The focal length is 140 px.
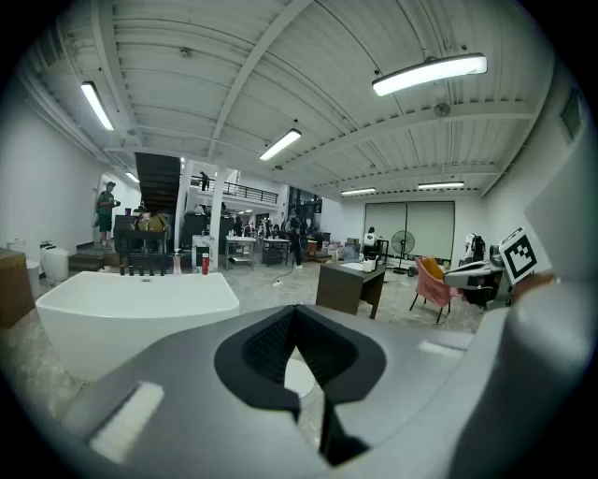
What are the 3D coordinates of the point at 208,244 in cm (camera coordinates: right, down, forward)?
(-181.4, 18.4, 273.5)

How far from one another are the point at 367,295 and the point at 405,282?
2642mm

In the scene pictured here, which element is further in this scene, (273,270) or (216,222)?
(273,270)

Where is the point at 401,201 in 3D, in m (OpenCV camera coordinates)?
(3.970, -1.275, 4.379)

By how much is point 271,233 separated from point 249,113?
137.47 inches

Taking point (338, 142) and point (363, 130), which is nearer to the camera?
point (363, 130)

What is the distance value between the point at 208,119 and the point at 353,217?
212.11 inches

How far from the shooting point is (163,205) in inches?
126.11

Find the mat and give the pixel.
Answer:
(297, 376)

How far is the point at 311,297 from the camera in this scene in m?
2.222

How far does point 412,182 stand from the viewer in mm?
3503

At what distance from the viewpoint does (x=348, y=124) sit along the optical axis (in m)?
1.871

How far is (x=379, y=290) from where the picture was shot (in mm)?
1536

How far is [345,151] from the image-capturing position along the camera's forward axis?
267.3 cm

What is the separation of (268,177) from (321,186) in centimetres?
206.7

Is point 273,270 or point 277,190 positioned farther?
point 277,190

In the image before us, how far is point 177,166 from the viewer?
9.463ft

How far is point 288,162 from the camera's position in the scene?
3464 mm
